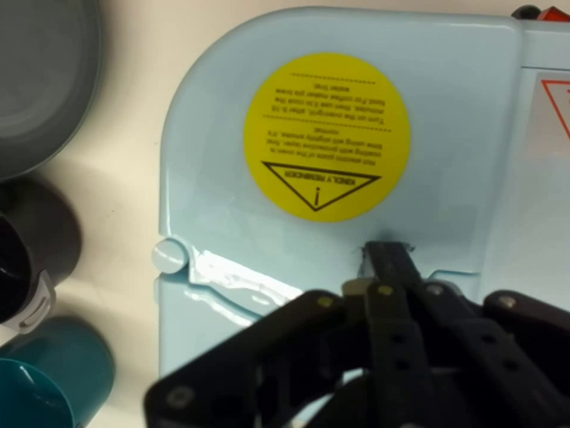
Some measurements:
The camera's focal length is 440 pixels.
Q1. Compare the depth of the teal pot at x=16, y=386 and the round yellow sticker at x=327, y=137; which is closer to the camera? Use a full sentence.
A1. Weighing the teal pot at x=16, y=386 against the round yellow sticker at x=327, y=137 for camera distance, the nearer is the round yellow sticker.

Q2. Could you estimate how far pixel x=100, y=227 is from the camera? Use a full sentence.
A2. Looking through the camera, pixel x=100, y=227 is about 0.427 m away.

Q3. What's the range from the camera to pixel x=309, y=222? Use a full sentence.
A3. The estimated depth of pixel x=309, y=222 from the camera is 0.179 m.

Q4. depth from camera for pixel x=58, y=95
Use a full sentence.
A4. Pixel x=58, y=95 sits 0.389 m from the camera.

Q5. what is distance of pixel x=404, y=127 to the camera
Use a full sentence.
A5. Looking through the camera, pixel x=404, y=127 is about 0.166 m away.

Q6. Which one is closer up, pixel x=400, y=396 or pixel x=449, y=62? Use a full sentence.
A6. The nearer to the camera, of pixel x=400, y=396 and pixel x=449, y=62, is pixel x=400, y=396.

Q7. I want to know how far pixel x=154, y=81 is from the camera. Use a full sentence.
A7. Pixel x=154, y=81 appears at a camera distance of 0.387 m.

